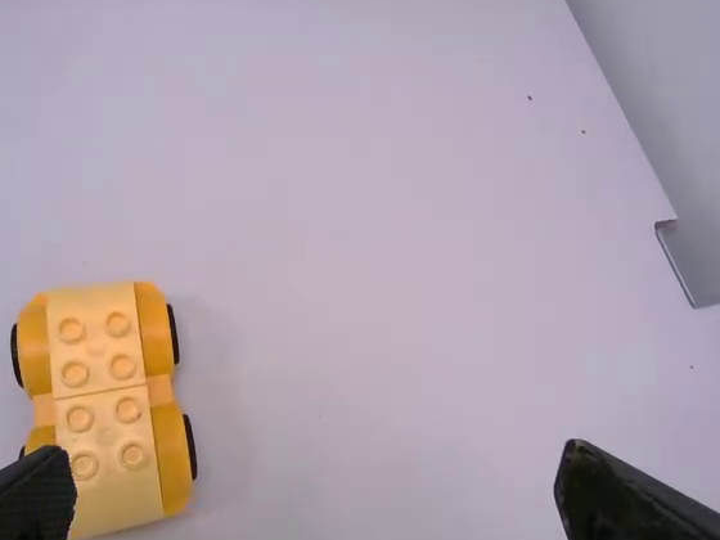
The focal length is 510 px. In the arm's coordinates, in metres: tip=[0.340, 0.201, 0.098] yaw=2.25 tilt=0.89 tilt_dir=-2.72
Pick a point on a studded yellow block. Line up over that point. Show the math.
Studded yellow block: pixel (95, 351)
Spot straight below the gripper: (221, 488)
Error right in the image ≈ -0.052 m
Error up in the image ≈ 0.045 m
Image right, in the arm's axes = (cos(yaw), sin(yaw)) = (cos(2.25), sin(2.25)) = (-0.628, 0.778)
Image up, in the arm's axes = (-sin(yaw), cos(yaw)) = (-0.778, -0.628)
Move = error right * image right + error up * image up = -0.052 * (-0.628, 0.778) + 0.045 * (-0.778, -0.628) = (-0.002, -0.069) m
New position = tip + move = (0.340, 0.201) + (-0.002, -0.069) = (0.338, 0.132) m
Distance to move = sqrt((-0.002)^2 + (-0.069)^2) = 0.069 m
Lined up before moving (within 0.02 m)? 0.069 >= 0.02, so no
